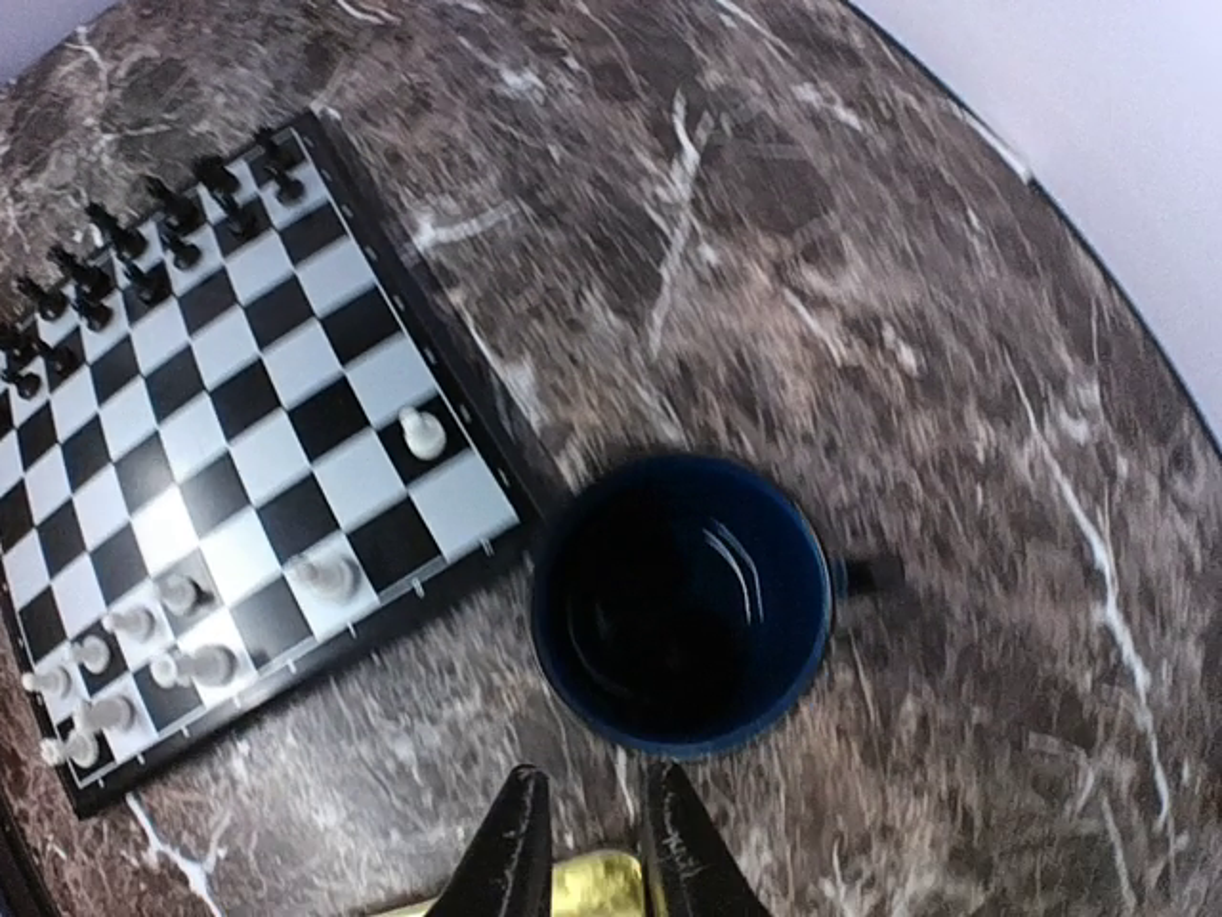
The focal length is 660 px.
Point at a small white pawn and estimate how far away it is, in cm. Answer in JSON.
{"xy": [422, 428], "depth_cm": 25.7}
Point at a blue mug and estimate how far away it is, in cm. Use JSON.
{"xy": [690, 587], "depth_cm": 25.2}
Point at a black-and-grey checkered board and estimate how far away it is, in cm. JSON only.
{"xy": [222, 440], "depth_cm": 26.1}
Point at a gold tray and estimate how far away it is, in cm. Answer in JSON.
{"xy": [600, 883], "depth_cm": 22.6}
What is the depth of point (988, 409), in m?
0.283
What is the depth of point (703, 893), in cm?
6.0
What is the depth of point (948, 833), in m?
0.230
